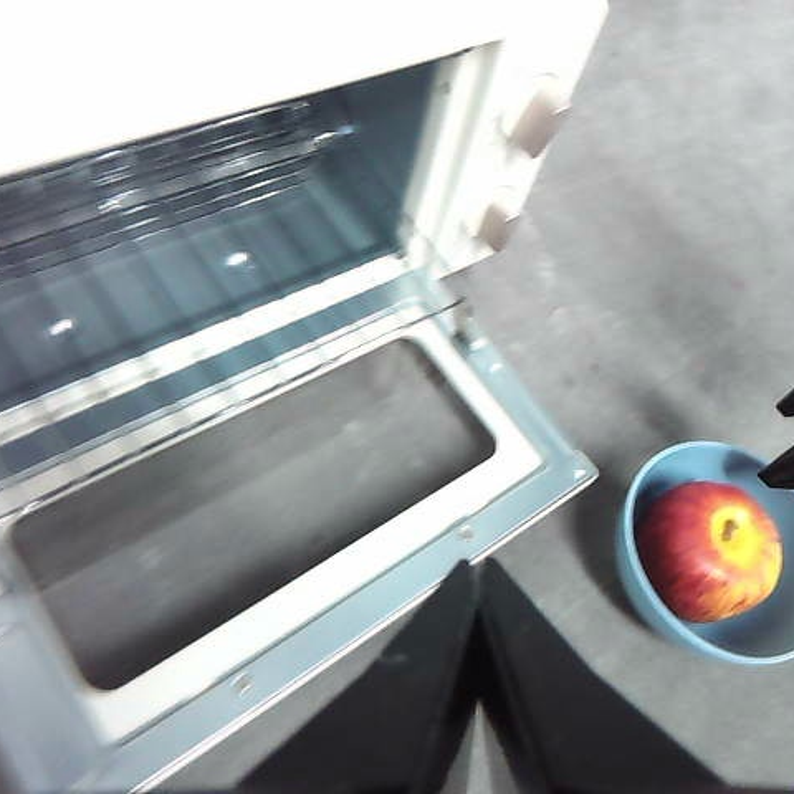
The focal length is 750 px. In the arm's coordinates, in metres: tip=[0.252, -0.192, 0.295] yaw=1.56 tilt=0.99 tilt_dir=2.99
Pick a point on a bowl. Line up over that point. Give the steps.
Bowl: at (773, 632)
Where the gripper would land: below the image
Offset right in the image ≈ 0.210 m
Offset up in the image ≈ 0.082 m
Image right, in the arm's axes = (cos(yaw), sin(yaw)) = (cos(1.56), sin(1.56)) = (0.011, 1.000)
Image up, in the arm's axes = (-sin(yaw), cos(yaw)) = (-1.000, 0.011)
Move = offset right × image right + offset up × image up = 0.210 × (0.011, 1.000) + 0.082 × (-1.000, 0.011) = (-0.080, 0.211) m
New position = tip + move = (0.252, -0.192) + (-0.080, 0.211) = (0.172, 0.019) m
Distance to move = √((-0.080)² + 0.211²) = 0.226 m
Lined up already (within 0.02 m)? 0.226 ≥ 0.02, so no
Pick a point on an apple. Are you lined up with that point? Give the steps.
Apple: at (707, 541)
Where the gripper would land: below the image
Offset right in the image ≈ 0.166 m
Offset up in the image ≈ 0.117 m
Image right, in the arm's axes = (cos(yaw), sin(yaw)) = (cos(1.56), sin(1.56)) = (0.011, 1.000)
Image up, in the arm's axes = (-sin(yaw), cos(yaw)) = (-1.000, 0.011)
Move = offset right × image right + offset up × image up = 0.166 × (0.011, 1.000) + 0.117 × (-1.000, 0.011) = (-0.115, 0.167) m
New position = tip + move = (0.252, -0.192) + (-0.115, 0.167) = (0.137, -0.025) m
Distance to move = √((-0.115)² + 0.167²) = 0.203 m
Lined up (within 0.02 m)? 0.203 ≥ 0.02, so no
